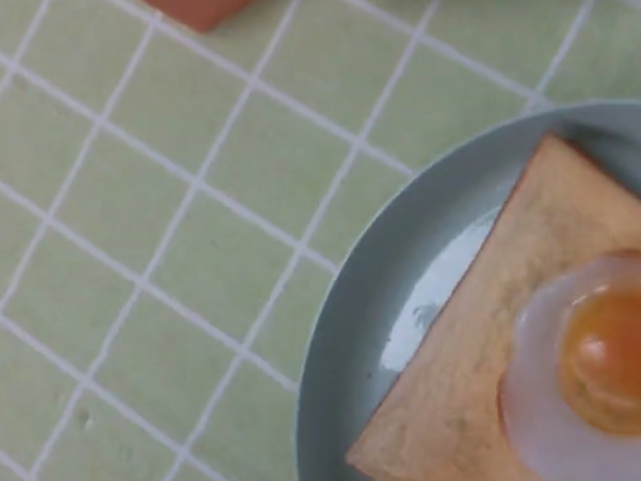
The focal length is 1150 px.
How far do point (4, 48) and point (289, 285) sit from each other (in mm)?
156

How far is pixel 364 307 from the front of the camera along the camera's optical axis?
36.4 cm

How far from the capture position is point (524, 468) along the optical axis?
0.322 metres

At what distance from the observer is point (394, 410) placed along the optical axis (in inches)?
13.54

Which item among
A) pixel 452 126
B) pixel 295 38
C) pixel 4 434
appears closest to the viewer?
pixel 452 126

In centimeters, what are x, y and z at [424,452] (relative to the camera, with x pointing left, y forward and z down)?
(-3.0, 33.8, 6.3)

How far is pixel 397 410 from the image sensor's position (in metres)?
0.344

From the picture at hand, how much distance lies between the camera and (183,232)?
1.352ft

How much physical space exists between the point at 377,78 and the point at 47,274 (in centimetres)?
14.3

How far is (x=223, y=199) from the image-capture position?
0.406m

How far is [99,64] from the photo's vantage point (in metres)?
0.441

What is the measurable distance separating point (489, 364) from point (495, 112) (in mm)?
83

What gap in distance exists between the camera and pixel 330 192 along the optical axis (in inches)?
15.23

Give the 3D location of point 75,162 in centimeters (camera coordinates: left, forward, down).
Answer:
(8.6, 43.9, -2.7)

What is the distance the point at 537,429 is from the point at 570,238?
5.5cm

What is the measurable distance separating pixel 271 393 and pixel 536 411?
102 mm

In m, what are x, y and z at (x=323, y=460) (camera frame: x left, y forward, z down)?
(-0.001, 0.359, 0.068)

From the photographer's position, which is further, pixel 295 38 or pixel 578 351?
pixel 295 38

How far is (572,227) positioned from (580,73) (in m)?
0.055

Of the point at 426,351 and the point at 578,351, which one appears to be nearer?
the point at 578,351

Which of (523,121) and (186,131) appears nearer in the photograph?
(523,121)

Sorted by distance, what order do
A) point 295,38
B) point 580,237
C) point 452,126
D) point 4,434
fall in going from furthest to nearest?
point 4,434
point 295,38
point 452,126
point 580,237

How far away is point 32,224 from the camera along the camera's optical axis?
445 millimetres
